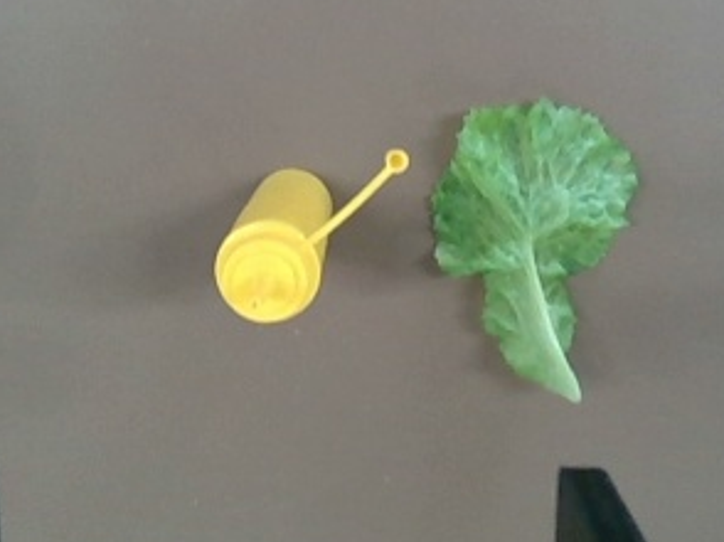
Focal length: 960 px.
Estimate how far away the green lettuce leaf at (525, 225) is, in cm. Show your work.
Real size ≈ 14.0 cm
Edges: (495, 338), (557, 105)
Apparent size = √((557 - 495)² + (338 - 105)²) = 241 px
Depth = focal length · real size / apparent size = 960 · 14.0 / 241 = 55.8 cm
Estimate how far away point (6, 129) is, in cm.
56.4
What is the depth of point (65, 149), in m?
0.565
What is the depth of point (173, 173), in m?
0.566
